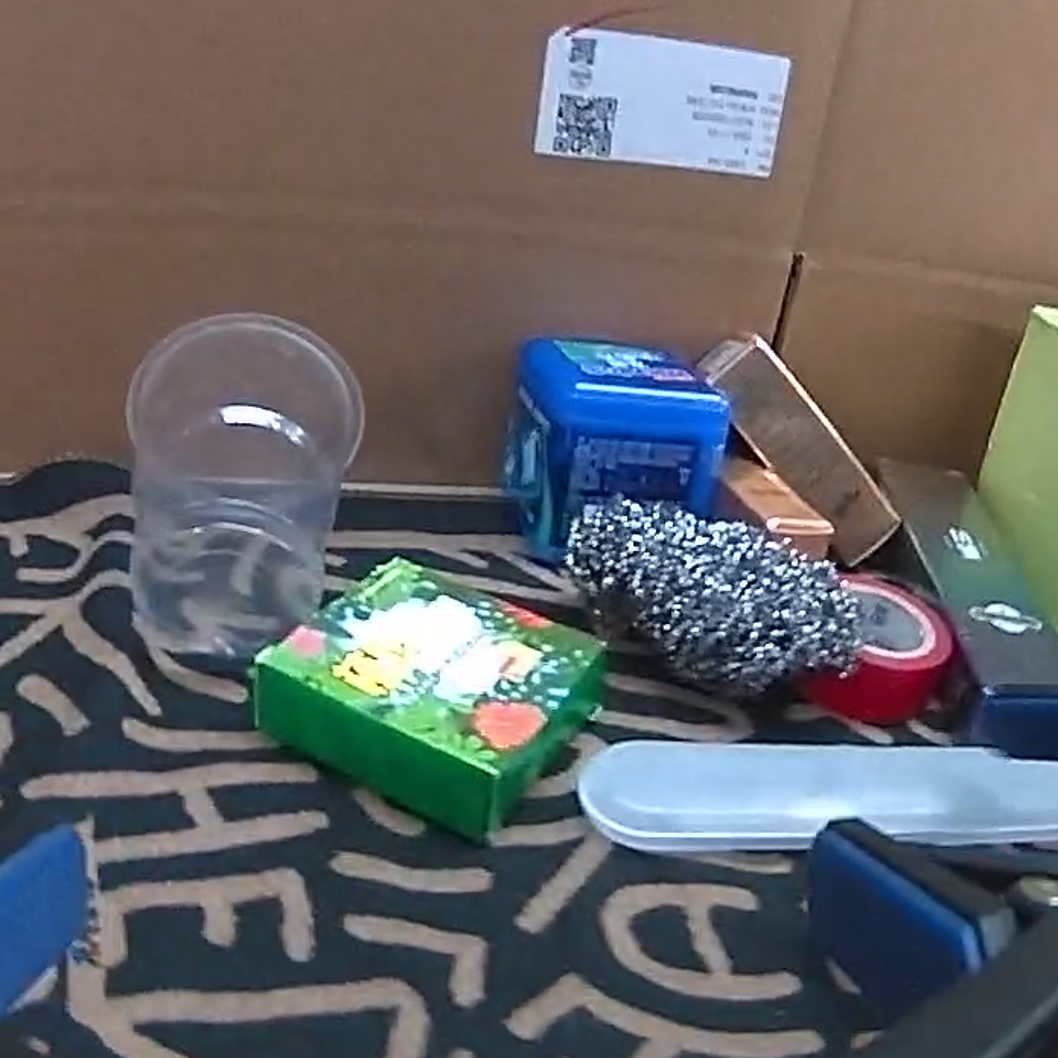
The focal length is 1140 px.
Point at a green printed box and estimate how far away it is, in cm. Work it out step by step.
Position in the image: (428, 685)
Edges: (304, 626), (556, 751)
Span in pixels = √((556 - 304)² + (751 - 626)²) = 281 px
Actual span ≈ 6.4 cm
Depth = focal length · actual span / span in pixels = 1140 · 6.4 / 281 = 26.0 cm
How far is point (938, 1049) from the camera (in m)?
0.067
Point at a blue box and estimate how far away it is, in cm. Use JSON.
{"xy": [615, 449], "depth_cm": 32.3}
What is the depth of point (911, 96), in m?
0.335
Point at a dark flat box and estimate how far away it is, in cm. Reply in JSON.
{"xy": [996, 583], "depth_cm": 32.5}
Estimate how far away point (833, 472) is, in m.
0.353
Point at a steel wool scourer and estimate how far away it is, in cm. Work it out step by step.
Position in the image: (707, 599)
Edges: (565, 567), (861, 641)
Span in pixels = √((861 - 565)² + (641 - 567)²) = 305 px
Actual span ≈ 8.1 cm
Depth = focal length · actual span / span in pixels = 1140 · 8.1 / 305 = 30.3 cm
